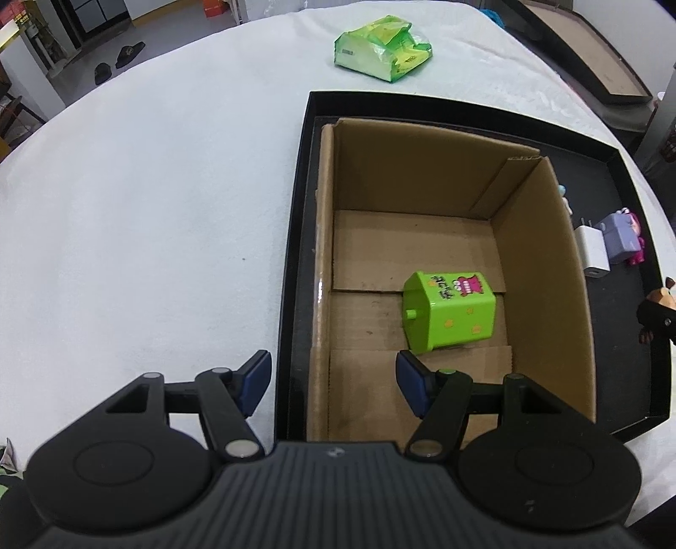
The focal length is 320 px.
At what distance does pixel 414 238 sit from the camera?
249 millimetres

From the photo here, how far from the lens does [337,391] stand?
0.691ft

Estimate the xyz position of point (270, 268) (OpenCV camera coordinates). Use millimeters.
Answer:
(-51, -11, 252)

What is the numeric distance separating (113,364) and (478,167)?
339mm

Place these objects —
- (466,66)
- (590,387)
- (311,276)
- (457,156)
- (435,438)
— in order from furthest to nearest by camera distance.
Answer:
(466,66) → (311,276) → (457,156) → (590,387) → (435,438)

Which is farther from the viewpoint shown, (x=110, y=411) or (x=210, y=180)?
(x=210, y=180)

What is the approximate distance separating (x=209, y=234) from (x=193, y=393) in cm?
20.5

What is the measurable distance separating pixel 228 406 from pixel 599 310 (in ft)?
1.109

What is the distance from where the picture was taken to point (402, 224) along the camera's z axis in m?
0.253

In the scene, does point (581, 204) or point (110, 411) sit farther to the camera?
point (581, 204)

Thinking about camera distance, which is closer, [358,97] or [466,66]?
[358,97]

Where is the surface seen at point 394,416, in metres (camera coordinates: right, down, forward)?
(0.043, 0.095, 0.205)

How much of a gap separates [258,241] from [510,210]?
213 millimetres

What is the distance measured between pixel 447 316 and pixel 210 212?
0.736ft

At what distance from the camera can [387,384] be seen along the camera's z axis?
0.213 metres

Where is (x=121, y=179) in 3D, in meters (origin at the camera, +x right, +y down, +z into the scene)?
(-0.258, -0.124, 0.303)

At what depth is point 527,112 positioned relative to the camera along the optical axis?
332 millimetres

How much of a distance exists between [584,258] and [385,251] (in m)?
0.207

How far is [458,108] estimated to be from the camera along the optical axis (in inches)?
11.06

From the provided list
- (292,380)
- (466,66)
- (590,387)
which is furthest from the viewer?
(466,66)

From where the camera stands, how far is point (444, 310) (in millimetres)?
181

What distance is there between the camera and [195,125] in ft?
1.073

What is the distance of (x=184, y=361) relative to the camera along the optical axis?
22.6 centimetres
